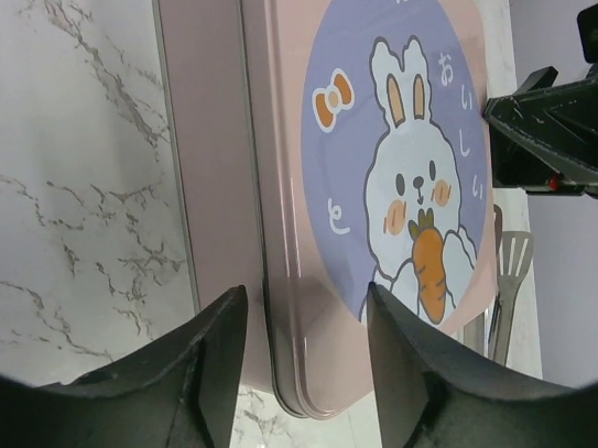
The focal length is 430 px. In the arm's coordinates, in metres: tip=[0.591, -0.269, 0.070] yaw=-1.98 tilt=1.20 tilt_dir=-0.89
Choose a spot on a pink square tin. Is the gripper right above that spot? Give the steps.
Pink square tin: pixel (328, 95)
Spot straight below the gripper: (304, 294)
Error right in the picture ≈ -0.002 m
Error up in the picture ≈ 0.067 m
Picture right, in the arm's axes = (cos(yaw), sin(yaw)) = (cos(-1.98), sin(-1.98)) = (-0.398, -0.917)
Picture up, in the arm's axes = (-sin(yaw), cos(yaw)) = (0.917, -0.398)
Move = error right · picture right + error up · picture up = -0.002 · (-0.398, -0.917) + 0.067 · (0.917, -0.398) = (0.062, -0.025) m
New position = tip + move = (0.591, -0.269) + (0.062, -0.025) = (0.653, -0.294) m
Length of the move = √(0.062² + (-0.025)²) = 0.067 m
Lined up (within 0.02 m)? 0.067 ≥ 0.02, so no
